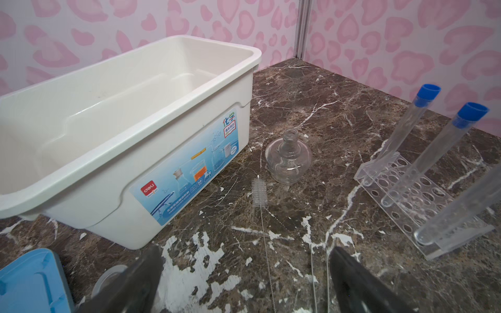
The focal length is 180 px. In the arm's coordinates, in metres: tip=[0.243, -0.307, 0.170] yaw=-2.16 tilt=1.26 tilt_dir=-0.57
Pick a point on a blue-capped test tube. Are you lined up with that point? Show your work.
Blue-capped test tube: at (428, 91)
Where the gripper would land if lowered straight down: (250, 306)
Offset right in the picture: about 0.198 m
Offset up in the picture: about 0.143 m
Picture right, in the arm's axes = (cos(yaw), sin(yaw)) = (cos(-2.16), sin(-2.16)) = (-0.556, -0.831)
Picture up, in the arm's axes = (-sin(yaw), cos(yaw)) = (0.831, -0.556)
Move = offset right * picture right + offset up * picture up = 0.198 * (-0.556, -0.831) + 0.143 * (0.831, -0.556) = (0.009, -0.244) m
New position = tip + move = (0.243, -0.307) + (0.009, -0.244) = (0.252, -0.551) m
Distance to move = sqrt(0.009^2 + (-0.244)^2) = 0.244 m
Lined up (within 0.02 m)? 0.244 >= 0.02, so no
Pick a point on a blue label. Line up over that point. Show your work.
Blue label: at (164, 190)
Where the gripper would land if lowered straight down: (250, 306)
Offset right in the picture: about -0.109 m
Offset up in the picture: about 0.105 m
Picture right, in the arm's axes = (cos(yaw), sin(yaw)) = (cos(-2.16), sin(-2.16)) = (-0.556, -0.831)
Picture up, in the arm's axes = (-sin(yaw), cos(yaw)) = (0.831, -0.556)
Move = offset right * picture right + offset up * picture up = -0.109 * (-0.556, -0.831) + 0.105 * (0.831, -0.556) = (0.148, 0.032) m
New position = tip + move = (0.243, -0.307) + (0.148, 0.032) = (0.391, -0.275) m
Distance to move = sqrt(0.148^2 + 0.032^2) = 0.151 m
Lined up before moving (within 0.02 m)? 0.151 >= 0.02, so no
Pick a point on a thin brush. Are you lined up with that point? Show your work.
Thin brush: at (260, 196)
Where the gripper would land if lowered straight down: (250, 306)
Offset right in the picture: about 0.020 m
Offset up in the picture: about 0.129 m
Picture right, in the arm's axes = (cos(yaw), sin(yaw)) = (cos(-2.16), sin(-2.16)) = (-0.556, -0.831)
Picture up, in the arm's axes = (-sin(yaw), cos(yaw)) = (0.831, -0.556)
Move = offset right * picture right + offset up * picture up = 0.020 * (-0.556, -0.831) + 0.129 * (0.831, -0.556) = (0.096, -0.088) m
New position = tip + move = (0.243, -0.307) + (0.096, -0.088) = (0.339, -0.395) m
Distance to move = sqrt(0.096^2 + (-0.088)^2) = 0.130 m
Lined up (within 0.02 m)? 0.130 >= 0.02, so no
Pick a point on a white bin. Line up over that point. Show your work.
White bin: at (119, 137)
Where the gripper would land if lowered straight down: (250, 306)
Offset right in the picture: about -0.108 m
Offset up in the picture: about 0.089 m
Picture right, in the arm's axes = (cos(yaw), sin(yaw)) = (cos(-2.16), sin(-2.16)) = (-0.556, -0.831)
Picture up, in the arm's axes = (-sin(yaw), cos(yaw)) = (0.831, -0.556)
Move = offset right * picture right + offset up * picture up = -0.108 * (-0.556, -0.831) + 0.089 * (0.831, -0.556) = (0.134, 0.040) m
New position = tip + move = (0.243, -0.307) + (0.134, 0.040) = (0.377, -0.267) m
Distance to move = sqrt(0.134^2 + 0.040^2) = 0.140 m
Lined up before moving (within 0.02 m)? 0.140 >= 0.02, so no
